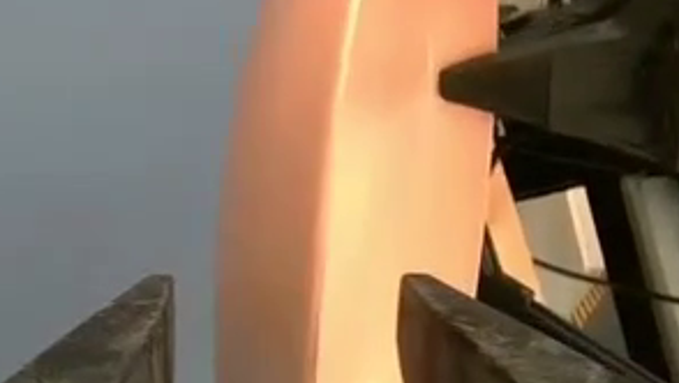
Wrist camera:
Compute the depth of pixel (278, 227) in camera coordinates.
approx. 11.7 cm

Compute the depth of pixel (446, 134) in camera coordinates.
approx. 27.3 cm

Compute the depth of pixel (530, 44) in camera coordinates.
approx. 25.6 cm

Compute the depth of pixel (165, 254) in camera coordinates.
approx. 39.4 cm

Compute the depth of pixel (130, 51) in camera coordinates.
approx. 40.6 cm

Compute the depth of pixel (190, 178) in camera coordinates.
approx. 42.1 cm

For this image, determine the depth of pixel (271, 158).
approx. 11.9 cm

